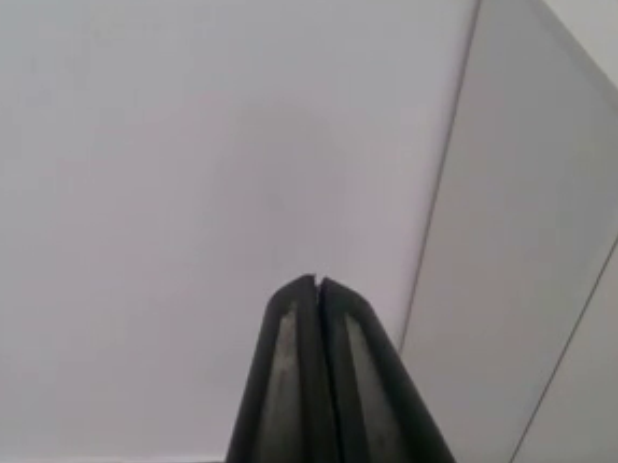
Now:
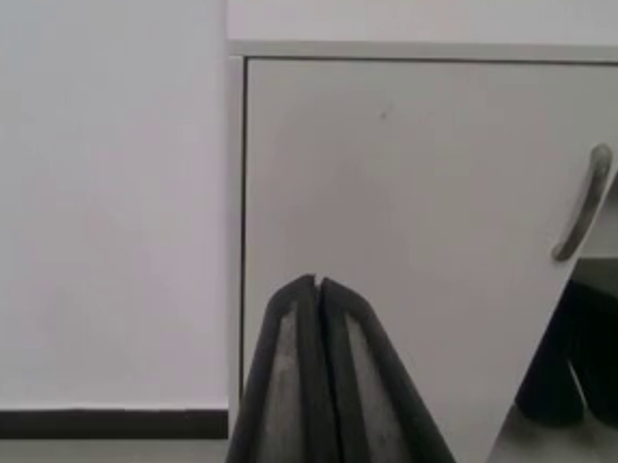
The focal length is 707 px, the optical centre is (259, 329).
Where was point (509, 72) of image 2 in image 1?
out of view
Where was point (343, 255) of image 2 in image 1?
out of view
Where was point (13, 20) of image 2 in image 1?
[225, 69]
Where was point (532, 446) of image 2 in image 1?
out of view
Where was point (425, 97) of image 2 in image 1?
out of view
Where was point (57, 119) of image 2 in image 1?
[253, 172]
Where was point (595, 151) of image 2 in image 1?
out of view
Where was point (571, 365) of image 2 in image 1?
out of view
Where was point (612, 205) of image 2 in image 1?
out of view
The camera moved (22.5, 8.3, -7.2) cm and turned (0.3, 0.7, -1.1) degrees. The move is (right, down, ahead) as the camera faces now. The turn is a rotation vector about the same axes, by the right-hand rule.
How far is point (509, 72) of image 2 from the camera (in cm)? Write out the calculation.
Match in image 1: out of view, so can't triangulate
Estimated depth ≈ 45.7 cm
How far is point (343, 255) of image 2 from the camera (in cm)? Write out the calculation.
Match in image 1: out of view, so can't triangulate
Estimated depth ≈ 56.3 cm
